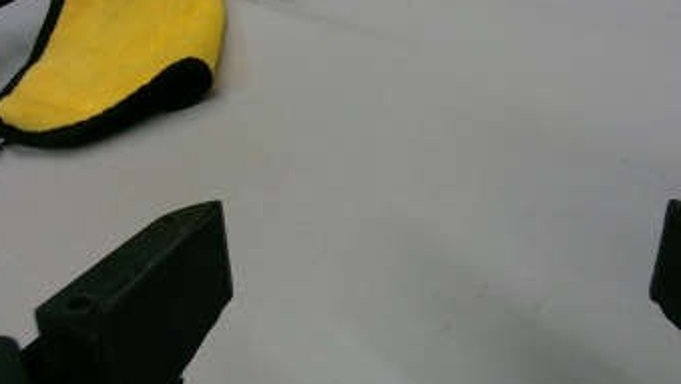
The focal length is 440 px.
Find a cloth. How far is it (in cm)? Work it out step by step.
Position in the image: (115, 55)
Edge pixels: (7, 85), (224, 12)
Apparent size = sqrt((224 - 7)^2 + (85 - 12)^2) = 229 px
True size ≈ 16.0 cm
Distance = focal length * true size / apparent size = 440 * 16.0 / 229 = 30.7 cm
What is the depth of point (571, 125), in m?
0.194
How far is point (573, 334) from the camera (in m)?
0.138
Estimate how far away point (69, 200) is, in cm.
23.7
